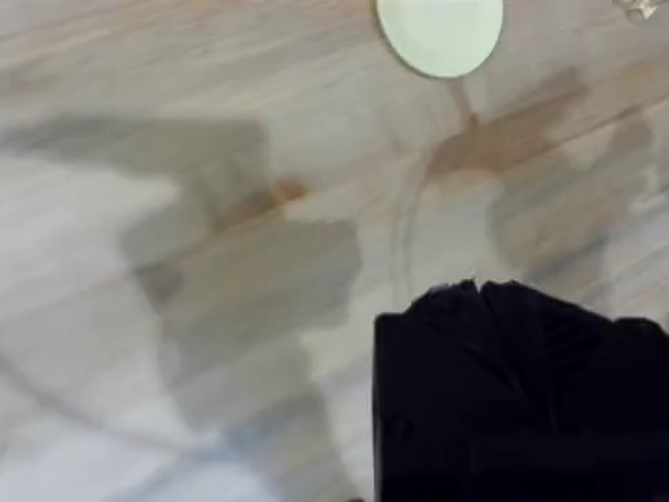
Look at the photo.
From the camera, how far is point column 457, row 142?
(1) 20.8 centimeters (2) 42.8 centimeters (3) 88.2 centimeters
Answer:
2
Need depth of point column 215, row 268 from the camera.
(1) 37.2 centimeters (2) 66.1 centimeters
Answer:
1
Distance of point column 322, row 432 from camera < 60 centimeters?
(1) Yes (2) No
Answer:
1
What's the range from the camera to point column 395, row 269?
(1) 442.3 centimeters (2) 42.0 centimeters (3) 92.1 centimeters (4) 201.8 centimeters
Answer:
2
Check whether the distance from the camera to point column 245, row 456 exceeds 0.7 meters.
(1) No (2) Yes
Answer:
1
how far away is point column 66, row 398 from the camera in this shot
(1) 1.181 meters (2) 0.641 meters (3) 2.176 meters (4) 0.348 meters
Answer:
4
